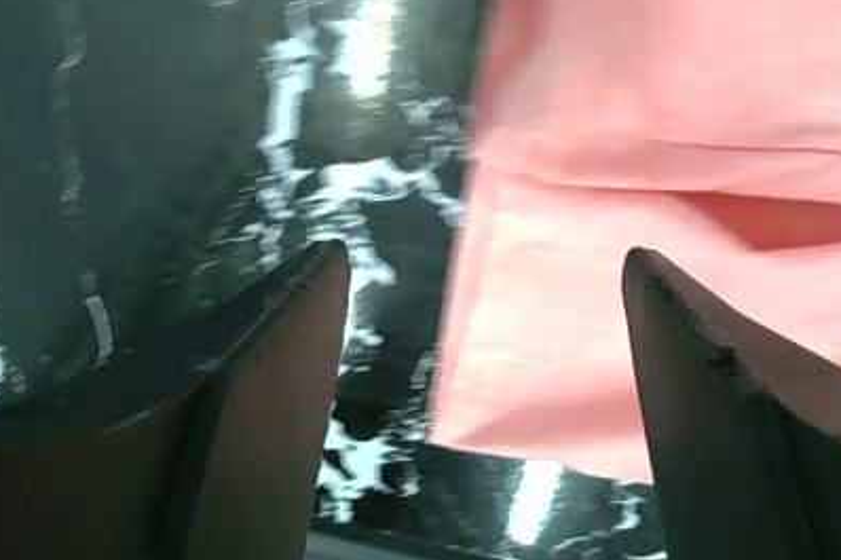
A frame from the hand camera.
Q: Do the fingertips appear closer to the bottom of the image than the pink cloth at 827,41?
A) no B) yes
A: B
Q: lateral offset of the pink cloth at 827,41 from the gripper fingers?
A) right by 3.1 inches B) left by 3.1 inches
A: A
